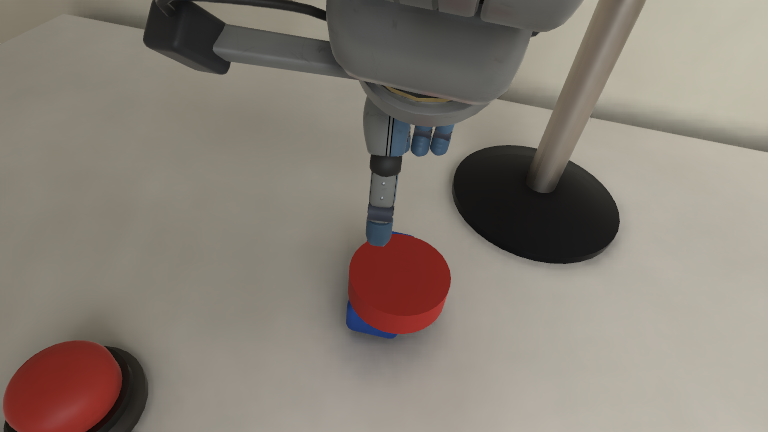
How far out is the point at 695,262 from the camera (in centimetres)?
49.8

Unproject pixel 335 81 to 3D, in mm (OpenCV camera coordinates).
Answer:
(-77, -214, 708)

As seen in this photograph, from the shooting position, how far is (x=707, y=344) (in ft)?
1.39

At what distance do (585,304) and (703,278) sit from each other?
15.2cm

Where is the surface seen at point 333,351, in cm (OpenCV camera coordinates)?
(-4.3, 11.6, 38.1)

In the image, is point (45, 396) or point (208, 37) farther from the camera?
point (45, 396)

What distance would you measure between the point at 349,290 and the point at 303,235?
127 mm

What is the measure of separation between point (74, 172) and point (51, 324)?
206mm

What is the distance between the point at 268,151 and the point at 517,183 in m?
0.31

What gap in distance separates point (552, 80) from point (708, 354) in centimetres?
45.9

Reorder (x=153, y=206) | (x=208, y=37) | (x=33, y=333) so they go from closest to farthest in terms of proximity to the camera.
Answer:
(x=208, y=37) → (x=33, y=333) → (x=153, y=206)

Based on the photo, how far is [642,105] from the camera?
0.71 metres

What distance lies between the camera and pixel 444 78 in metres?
0.14

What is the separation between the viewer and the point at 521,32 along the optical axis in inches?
4.99

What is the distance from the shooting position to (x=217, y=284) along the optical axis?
1.372 feet

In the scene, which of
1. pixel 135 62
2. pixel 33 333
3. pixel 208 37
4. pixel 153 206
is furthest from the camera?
pixel 135 62

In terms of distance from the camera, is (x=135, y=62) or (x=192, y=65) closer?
(x=192, y=65)

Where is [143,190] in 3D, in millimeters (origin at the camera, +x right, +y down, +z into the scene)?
(-268, -28, 496)

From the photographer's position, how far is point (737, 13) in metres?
0.60

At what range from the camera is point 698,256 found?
0.51 meters

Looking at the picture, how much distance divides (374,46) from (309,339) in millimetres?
301

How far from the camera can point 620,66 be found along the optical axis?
677 mm

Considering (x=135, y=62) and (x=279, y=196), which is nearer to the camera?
(x=279, y=196)
